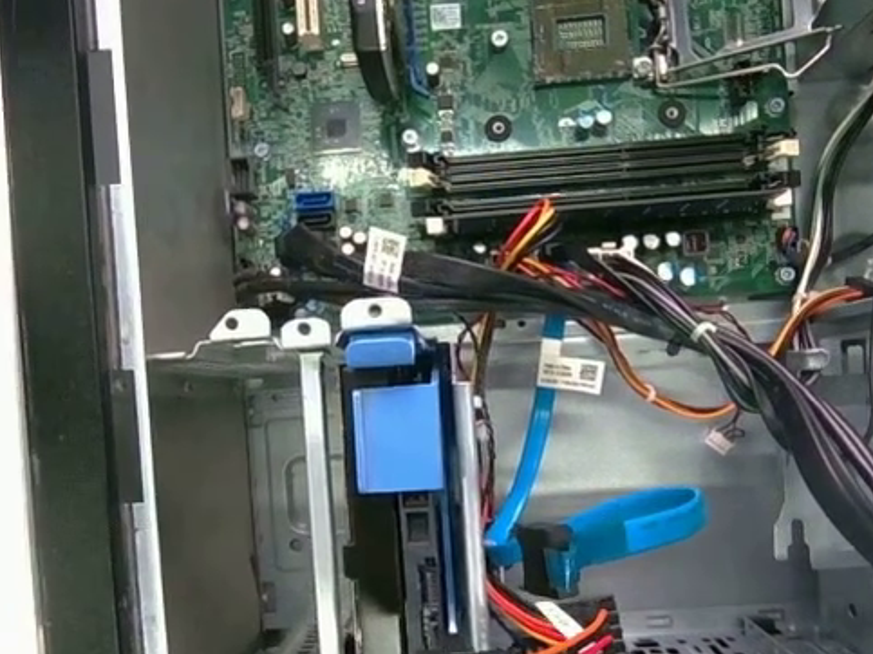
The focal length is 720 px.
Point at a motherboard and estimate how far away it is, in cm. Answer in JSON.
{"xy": [413, 102], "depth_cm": 31.5}
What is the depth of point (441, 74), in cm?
31.4
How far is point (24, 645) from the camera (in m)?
0.349
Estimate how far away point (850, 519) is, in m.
0.201
